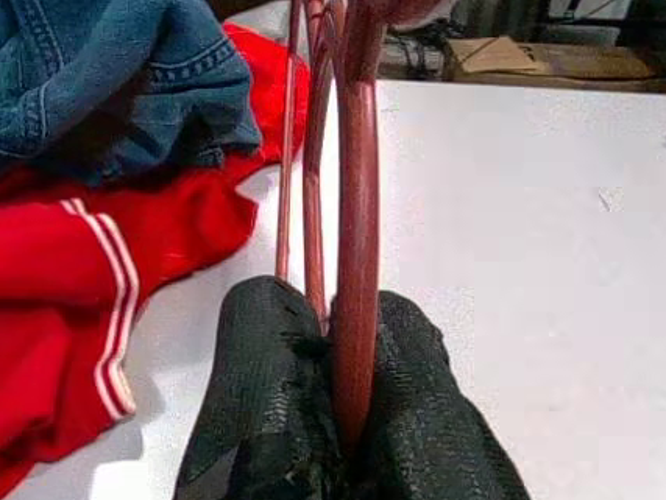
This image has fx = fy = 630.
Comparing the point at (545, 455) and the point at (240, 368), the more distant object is the point at (545, 455).
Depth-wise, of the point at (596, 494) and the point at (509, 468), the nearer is the point at (509, 468).
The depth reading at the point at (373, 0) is 6.5 cm.
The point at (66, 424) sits 21.4 cm from the camera.
